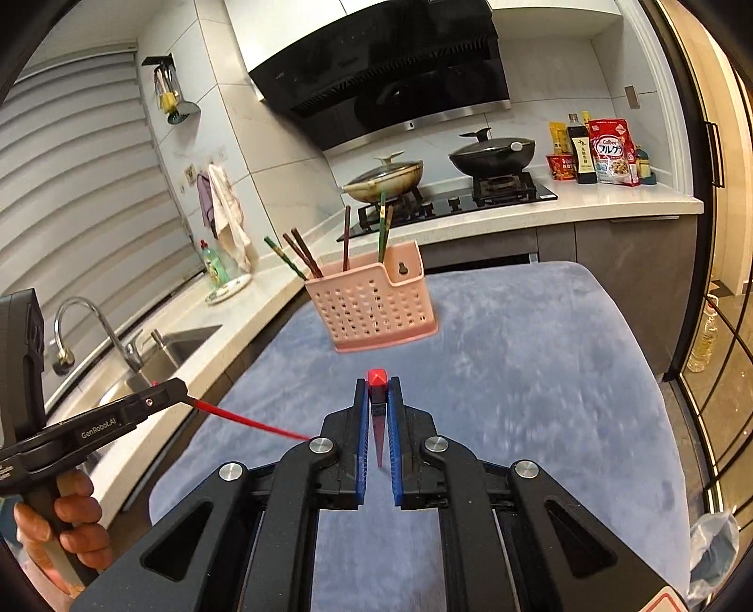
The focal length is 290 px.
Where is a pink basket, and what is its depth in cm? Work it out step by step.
Pixel: (375, 304)
Endpoints: (320, 314), (426, 286)
Span in the image = √((426 − 320)² + (314 − 286)²) = 110 px
Real span ≈ 17.9 cm
Distance from the camera = focal length × real span / span in the image = 290 × 17.9 / 110 = 47.2 cm
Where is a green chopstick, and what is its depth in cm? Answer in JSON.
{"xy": [281, 253], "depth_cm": 41.3}
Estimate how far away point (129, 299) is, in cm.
80.1
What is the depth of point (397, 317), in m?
0.467
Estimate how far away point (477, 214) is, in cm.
78.3
